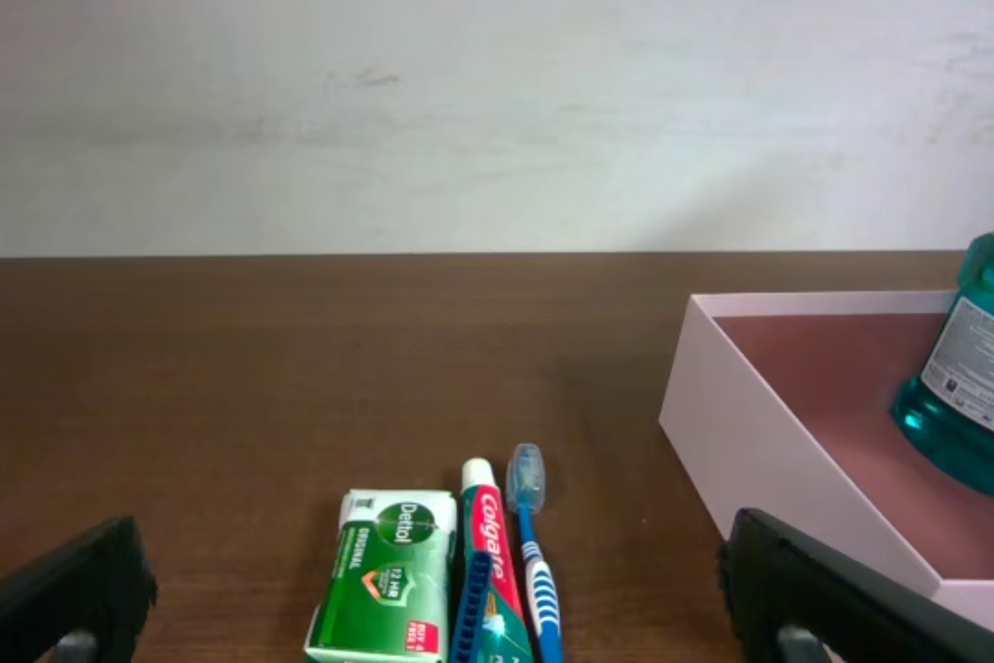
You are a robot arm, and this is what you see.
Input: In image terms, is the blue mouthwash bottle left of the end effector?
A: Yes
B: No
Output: B
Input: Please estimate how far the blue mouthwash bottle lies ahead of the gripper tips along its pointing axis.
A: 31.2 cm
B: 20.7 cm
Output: B
